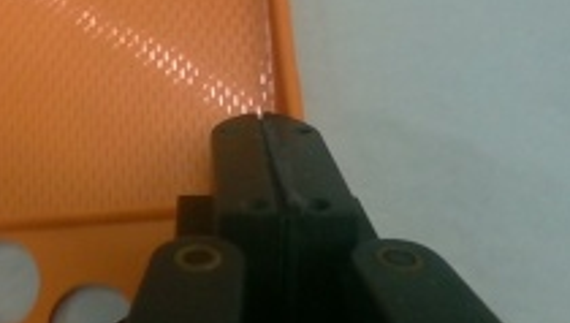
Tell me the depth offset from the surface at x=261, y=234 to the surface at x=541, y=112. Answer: 4.6 cm
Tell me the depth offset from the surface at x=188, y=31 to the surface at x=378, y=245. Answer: -2.1 cm
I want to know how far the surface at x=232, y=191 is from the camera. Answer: 8.1 cm
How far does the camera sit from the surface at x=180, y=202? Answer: 9.0 cm
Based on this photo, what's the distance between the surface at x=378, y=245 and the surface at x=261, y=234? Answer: 1.5 cm
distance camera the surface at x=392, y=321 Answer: 6.4 cm
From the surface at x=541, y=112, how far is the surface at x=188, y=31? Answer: 7.2 cm
